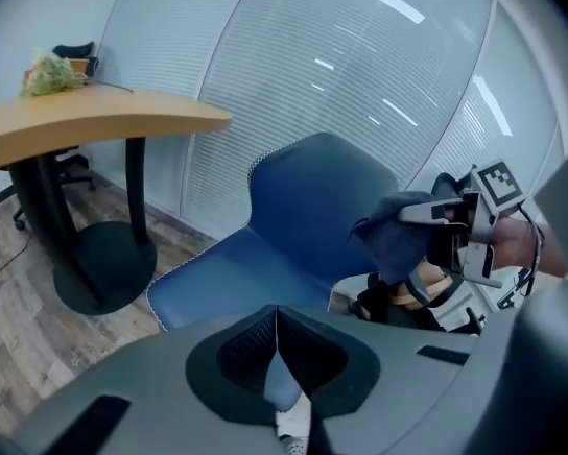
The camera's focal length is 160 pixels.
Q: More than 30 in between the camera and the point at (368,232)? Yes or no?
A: No
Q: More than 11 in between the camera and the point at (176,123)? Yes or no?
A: No
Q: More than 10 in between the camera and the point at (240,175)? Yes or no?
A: Yes
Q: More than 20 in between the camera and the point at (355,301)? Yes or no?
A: Yes
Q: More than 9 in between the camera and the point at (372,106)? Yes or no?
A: Yes
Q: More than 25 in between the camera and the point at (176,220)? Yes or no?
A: Yes
